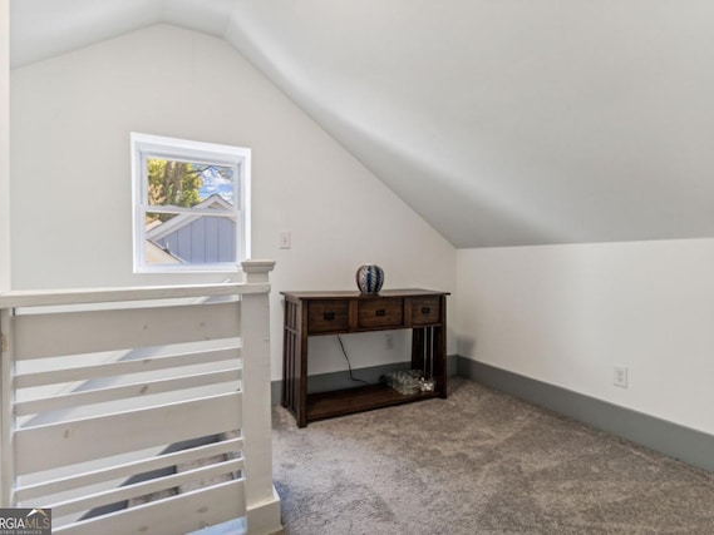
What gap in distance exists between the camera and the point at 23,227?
189 cm

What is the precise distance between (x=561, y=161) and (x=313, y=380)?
204 centimetres

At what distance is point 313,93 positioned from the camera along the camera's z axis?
227 cm

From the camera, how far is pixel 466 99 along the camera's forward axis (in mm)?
1610

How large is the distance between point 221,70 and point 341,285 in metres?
1.60

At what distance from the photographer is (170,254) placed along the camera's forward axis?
2.32 m

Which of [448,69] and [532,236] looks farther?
[532,236]

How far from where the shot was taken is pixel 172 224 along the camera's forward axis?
2333mm

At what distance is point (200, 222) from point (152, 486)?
1616mm

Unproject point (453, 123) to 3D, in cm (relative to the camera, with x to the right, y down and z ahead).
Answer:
(49, -72, 178)

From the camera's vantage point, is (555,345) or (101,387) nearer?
(101,387)

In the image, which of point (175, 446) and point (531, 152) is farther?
point (175, 446)

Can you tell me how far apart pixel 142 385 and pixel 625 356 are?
90.2 inches

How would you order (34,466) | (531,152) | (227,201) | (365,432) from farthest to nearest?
1. (227,201)
2. (365,432)
3. (531,152)
4. (34,466)

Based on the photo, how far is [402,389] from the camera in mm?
2568

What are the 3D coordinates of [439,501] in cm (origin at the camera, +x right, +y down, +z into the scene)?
(34, 94, 143)

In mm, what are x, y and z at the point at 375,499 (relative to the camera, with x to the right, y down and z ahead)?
(80, 945, 1464)

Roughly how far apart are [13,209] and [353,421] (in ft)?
6.92

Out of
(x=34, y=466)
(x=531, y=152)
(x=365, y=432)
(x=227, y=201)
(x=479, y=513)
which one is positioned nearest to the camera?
(x=34, y=466)

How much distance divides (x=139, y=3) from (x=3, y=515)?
86.8 inches

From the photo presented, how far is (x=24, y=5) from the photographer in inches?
57.8

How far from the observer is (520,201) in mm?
2074

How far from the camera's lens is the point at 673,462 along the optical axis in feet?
5.46
